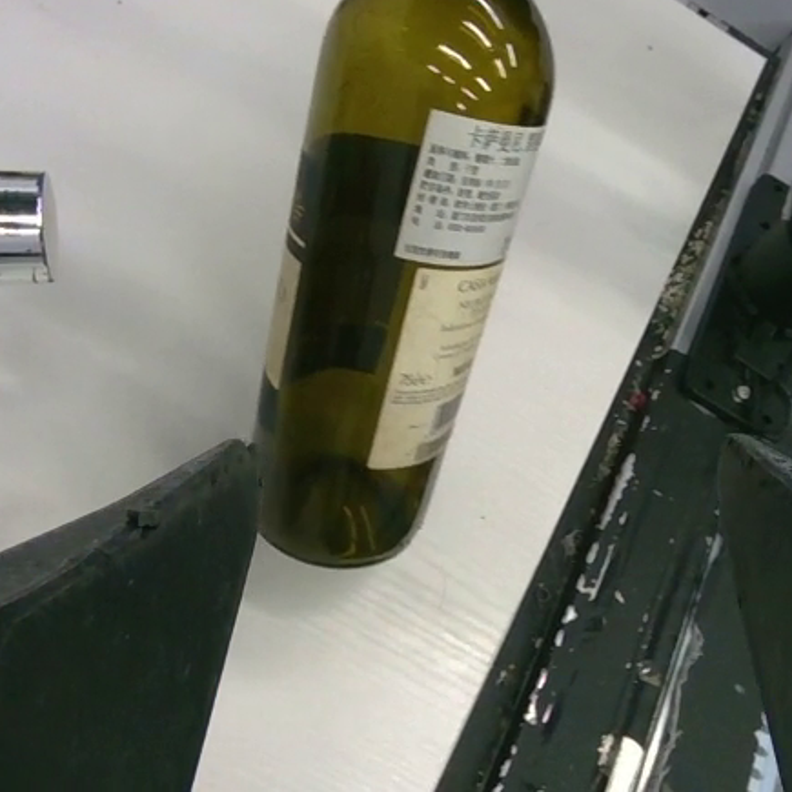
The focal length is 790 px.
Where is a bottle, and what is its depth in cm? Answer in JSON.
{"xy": [434, 86], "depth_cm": 21.8}
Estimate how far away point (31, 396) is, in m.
0.35
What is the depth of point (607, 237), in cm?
49.5
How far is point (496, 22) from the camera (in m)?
0.22
